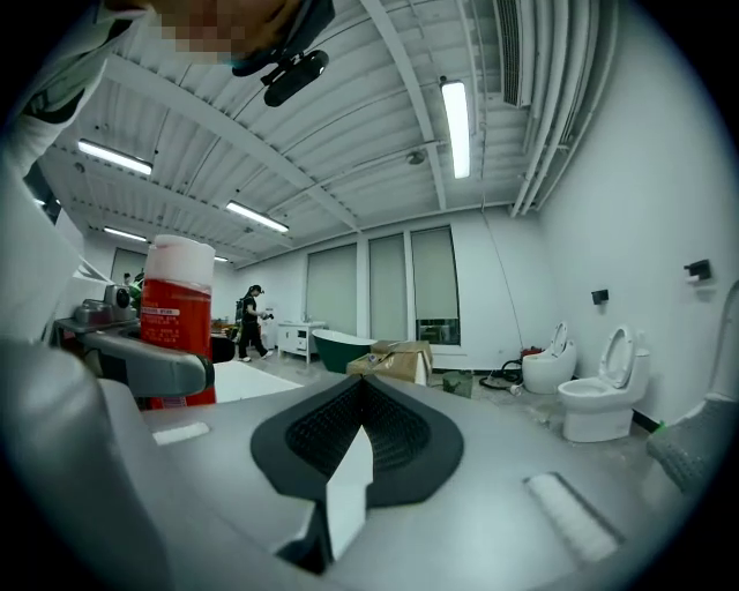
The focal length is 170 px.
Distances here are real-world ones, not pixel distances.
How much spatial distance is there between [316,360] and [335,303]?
1242 millimetres

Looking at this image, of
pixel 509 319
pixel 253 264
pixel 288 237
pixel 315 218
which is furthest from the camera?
pixel 253 264

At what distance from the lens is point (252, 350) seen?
11.977ft

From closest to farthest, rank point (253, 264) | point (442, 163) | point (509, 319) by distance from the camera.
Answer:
point (442, 163)
point (509, 319)
point (253, 264)

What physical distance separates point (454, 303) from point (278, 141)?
326.6 cm

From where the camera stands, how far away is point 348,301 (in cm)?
351.0

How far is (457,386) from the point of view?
59.59 inches

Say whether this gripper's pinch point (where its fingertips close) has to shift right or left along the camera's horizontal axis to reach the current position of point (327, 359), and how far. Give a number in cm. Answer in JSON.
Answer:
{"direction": "left", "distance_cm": 66.6}

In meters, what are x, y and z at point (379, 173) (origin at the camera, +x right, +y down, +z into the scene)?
(0.152, -1.592, 2.096)

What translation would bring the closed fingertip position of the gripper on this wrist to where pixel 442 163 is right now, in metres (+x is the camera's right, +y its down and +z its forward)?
(0.954, -1.681, 1.719)

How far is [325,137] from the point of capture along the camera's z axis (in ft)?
4.928

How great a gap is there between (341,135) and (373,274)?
7.748ft

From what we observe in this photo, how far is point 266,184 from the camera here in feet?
6.876

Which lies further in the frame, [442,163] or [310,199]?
[310,199]

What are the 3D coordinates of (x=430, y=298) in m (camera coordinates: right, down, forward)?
(1.055, 0.114, 2.876)

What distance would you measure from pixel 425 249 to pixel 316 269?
244.2 cm

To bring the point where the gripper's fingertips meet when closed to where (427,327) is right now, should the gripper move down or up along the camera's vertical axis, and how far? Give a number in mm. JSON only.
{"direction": "down", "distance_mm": 550}

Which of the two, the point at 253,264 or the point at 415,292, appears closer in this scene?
the point at 415,292

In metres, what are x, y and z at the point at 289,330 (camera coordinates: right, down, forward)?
(-1.610, 0.799, 3.359)

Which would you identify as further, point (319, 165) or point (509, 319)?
point (509, 319)

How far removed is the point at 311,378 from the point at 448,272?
277.0 centimetres

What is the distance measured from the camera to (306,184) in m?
2.079

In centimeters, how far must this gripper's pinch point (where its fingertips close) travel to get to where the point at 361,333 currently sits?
318.9

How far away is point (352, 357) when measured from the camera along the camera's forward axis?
2.503 metres

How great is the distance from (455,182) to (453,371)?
2.866m

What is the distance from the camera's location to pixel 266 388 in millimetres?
852

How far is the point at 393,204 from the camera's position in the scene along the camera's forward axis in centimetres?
282.6
